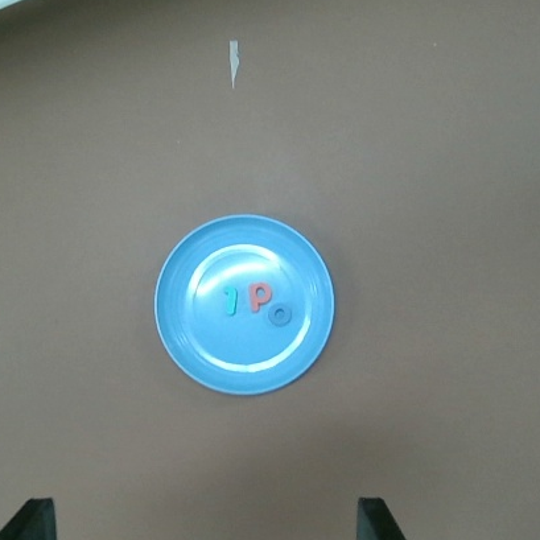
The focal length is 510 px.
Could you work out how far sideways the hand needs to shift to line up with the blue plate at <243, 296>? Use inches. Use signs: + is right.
0.5

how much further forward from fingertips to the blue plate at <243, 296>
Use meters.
0.422

